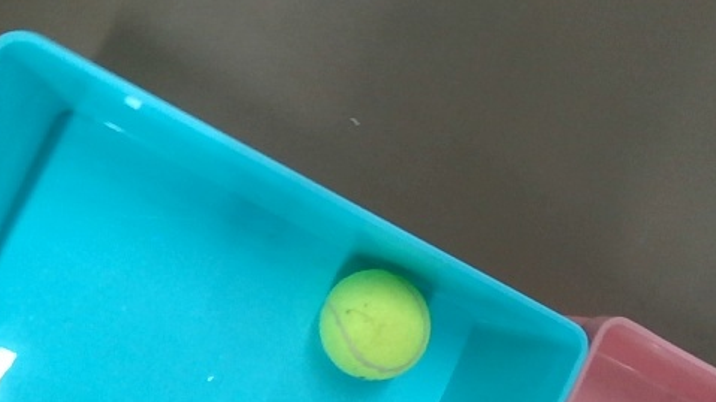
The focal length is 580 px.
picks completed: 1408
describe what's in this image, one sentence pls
A yellow-green tennis ball sits inside a blue bin on a dark brownish-grey surface, with part of a pink bin at the lower right.

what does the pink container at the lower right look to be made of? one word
Plastic

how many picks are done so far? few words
1408 picks completed

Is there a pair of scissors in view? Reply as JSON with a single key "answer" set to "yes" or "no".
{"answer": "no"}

The ball at column 372, row 322 — how wide is it in reality?
The true width of the ball at column 372, row 322 is 6.4 centimetres.

